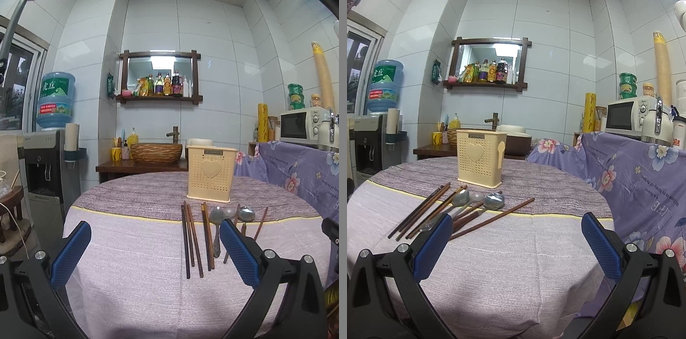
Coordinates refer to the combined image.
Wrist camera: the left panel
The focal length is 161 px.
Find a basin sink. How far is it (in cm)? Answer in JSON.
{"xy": [156, 154], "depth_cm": 102.3}
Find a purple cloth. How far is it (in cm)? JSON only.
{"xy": [134, 261], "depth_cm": 21.3}
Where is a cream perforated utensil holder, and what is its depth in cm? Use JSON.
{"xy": [211, 174], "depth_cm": 43.2}
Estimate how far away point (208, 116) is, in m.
1.350
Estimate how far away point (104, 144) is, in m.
1.172
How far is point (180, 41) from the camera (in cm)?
119.1
